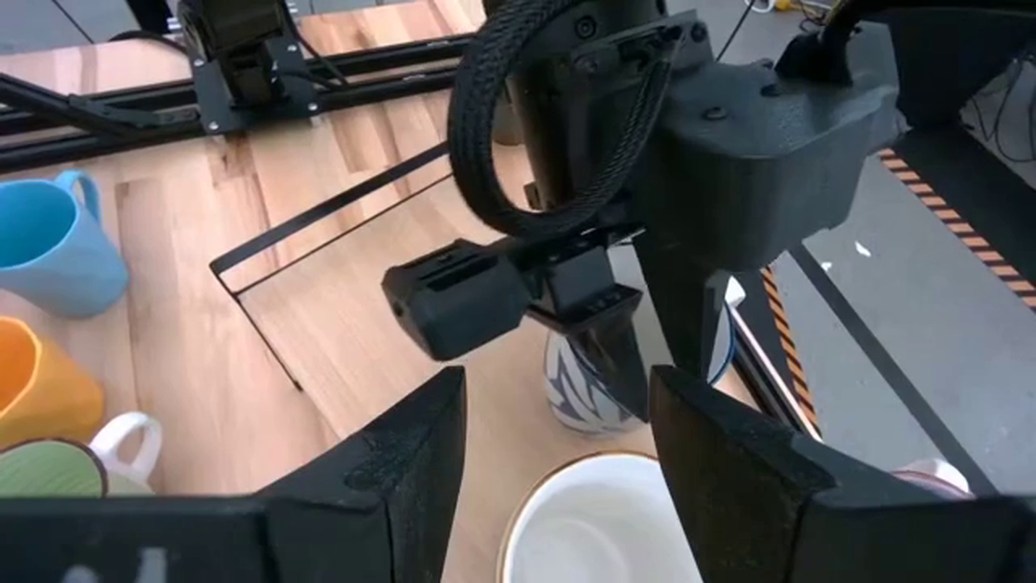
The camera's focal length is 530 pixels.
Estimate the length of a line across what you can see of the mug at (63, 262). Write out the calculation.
Real size ≈ 12.5 cm
Edges: (63, 172), (63, 316)
Size in pixels = 316 - 172 = 144 px
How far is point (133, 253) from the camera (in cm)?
51.3
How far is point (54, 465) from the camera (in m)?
0.334
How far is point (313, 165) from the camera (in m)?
0.592
